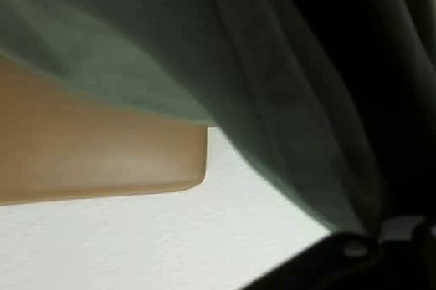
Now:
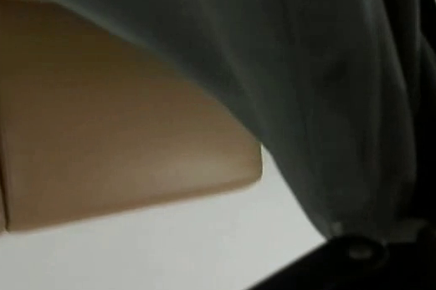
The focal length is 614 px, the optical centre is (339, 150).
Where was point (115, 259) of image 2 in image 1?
[36, 251]
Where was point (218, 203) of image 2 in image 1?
[154, 204]
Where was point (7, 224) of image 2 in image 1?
out of view
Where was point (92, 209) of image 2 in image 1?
[19, 195]
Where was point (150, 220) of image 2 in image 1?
[80, 213]
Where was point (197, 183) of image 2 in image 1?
[136, 180]
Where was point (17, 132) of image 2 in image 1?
out of view
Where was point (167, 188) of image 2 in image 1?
[103, 182]
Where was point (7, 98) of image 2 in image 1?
out of view
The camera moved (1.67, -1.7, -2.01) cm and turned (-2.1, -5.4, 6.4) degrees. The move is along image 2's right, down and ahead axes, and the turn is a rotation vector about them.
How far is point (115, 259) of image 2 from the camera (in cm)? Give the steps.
Same point in image 1: (36, 251)
Lens distortion: small
Corrected for the turn = (36, 251) rotated by (2.1, 5.4, -6.4) degrees = (118, 253)
Disparity in y = 253 - 259 = -6 px, too small to triangulate
Estimated depth ≈ 141.5 cm
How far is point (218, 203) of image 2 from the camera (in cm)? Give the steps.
Same point in image 1: (154, 204)
Lens distortion: small
Corrected for the turn = (154, 204) rotated by (2.1, 5.4, -6.4) degrees = (222, 197)
Disparity in y = 197 - 203 = -6 px, too small to triangulate
Estimated depth ≈ 158.3 cm
